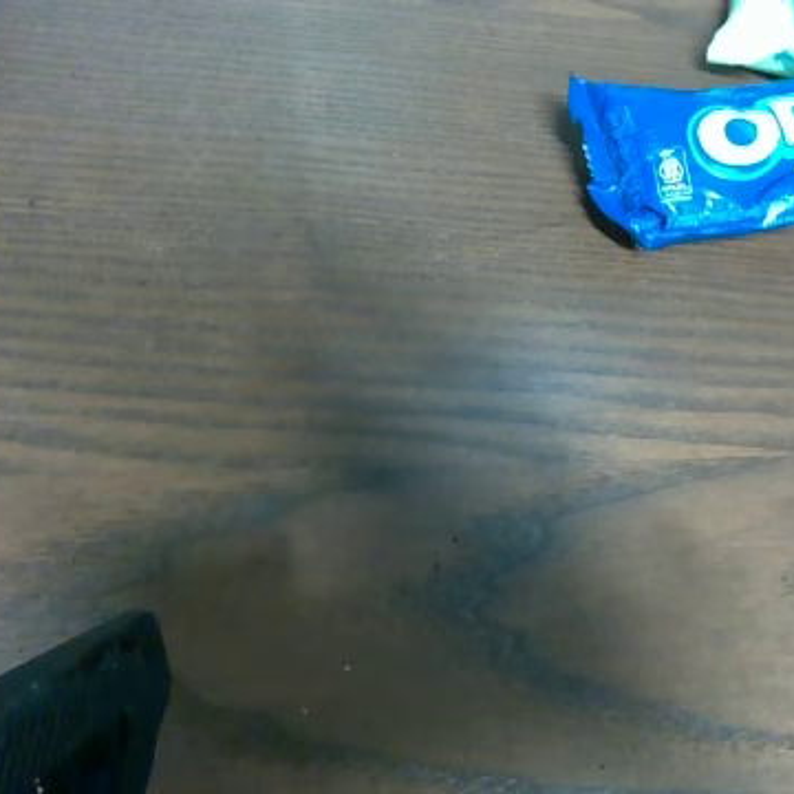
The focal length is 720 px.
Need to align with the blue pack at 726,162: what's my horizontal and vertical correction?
Move the gripper 2.7 in to the right and 1.6 in up.
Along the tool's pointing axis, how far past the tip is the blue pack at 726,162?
6.1 in more.
